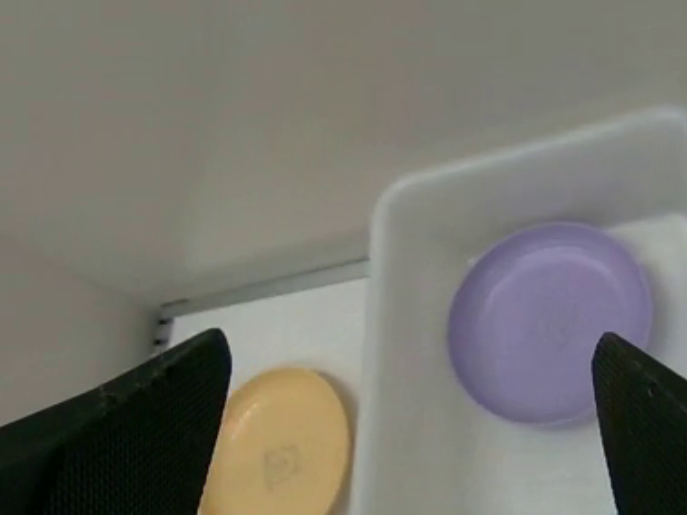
Is the surface at 205,427 at a shallower depth than the surface at 48,274?
[a] No
[b] Yes
b
Which one is deeper in the image, the surface at 193,95 or the surface at 336,187?
[a] the surface at 336,187
[b] the surface at 193,95
a
Depth of the surface at 446,176 from the viewer?
[a] 1.111 m
[b] 3.233 m
[c] 1.895 m
[d] 0.651 m
d
What's the depth of the surface at 347,301 in this frame?
[a] 0.823 m
[b] 0.496 m
a
